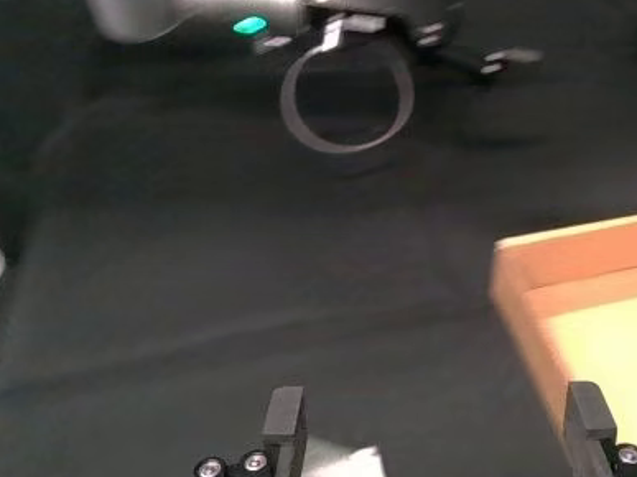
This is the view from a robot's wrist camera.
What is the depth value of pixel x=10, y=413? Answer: It's roughly 0.34 m from the lens.
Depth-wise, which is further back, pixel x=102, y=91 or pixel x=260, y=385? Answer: Pixel x=102, y=91, I'd say.
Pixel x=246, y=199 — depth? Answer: About 0.44 m.
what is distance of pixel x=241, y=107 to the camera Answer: 0.52 m, roughly.
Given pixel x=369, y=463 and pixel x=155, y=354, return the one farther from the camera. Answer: Pixel x=155, y=354 is further.
